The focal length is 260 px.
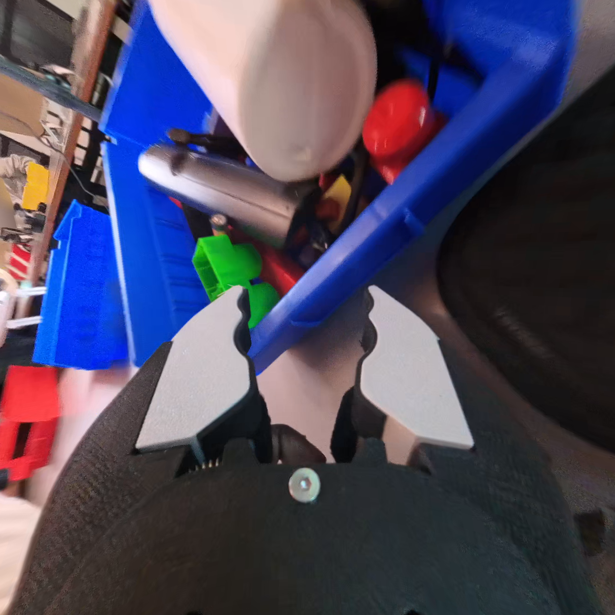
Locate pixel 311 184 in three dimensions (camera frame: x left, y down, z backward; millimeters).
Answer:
(-2, -68, -143)

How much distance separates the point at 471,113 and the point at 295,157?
0.248 ft

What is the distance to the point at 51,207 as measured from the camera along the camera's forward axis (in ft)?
5.076

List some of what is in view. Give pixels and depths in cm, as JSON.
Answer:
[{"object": "blue bin", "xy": [352, 262], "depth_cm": 12.0}, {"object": "red bin", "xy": [26, 416], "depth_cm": 70.7}, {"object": "silver cylinder", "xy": [219, 192], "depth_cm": 16.4}]

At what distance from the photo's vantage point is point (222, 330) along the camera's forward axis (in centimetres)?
9.4

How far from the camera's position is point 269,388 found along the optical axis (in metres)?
0.216

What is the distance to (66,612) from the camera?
36 millimetres

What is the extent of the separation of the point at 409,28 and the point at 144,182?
0.785ft

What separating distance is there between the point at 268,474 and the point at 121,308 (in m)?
0.557

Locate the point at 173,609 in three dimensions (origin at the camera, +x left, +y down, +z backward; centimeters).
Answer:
(1.9, 4.3, -3.6)

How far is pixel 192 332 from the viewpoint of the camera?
0.094 meters

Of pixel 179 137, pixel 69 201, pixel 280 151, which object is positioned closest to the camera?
pixel 280 151

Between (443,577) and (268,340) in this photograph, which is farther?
(268,340)

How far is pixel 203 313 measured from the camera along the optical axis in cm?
10.4

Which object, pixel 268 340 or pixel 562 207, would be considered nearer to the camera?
pixel 562 207

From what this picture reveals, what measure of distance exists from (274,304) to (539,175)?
0.146 meters

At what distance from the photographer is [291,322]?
0.141m

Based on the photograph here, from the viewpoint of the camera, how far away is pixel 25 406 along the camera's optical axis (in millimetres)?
736
